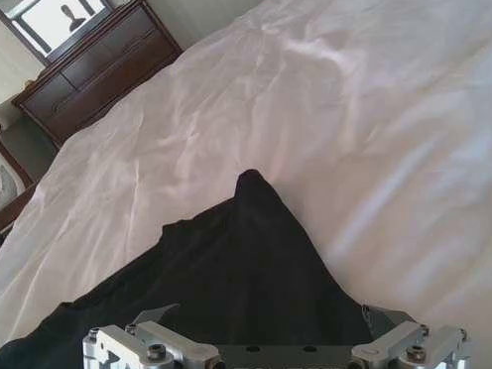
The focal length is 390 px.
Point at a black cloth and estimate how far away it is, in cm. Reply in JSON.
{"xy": [245, 277], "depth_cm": 33.1}
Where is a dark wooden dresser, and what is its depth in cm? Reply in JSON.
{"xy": [131, 46], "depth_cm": 248.1}
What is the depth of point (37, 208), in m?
0.937
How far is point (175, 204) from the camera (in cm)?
51.2
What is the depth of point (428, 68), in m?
0.403
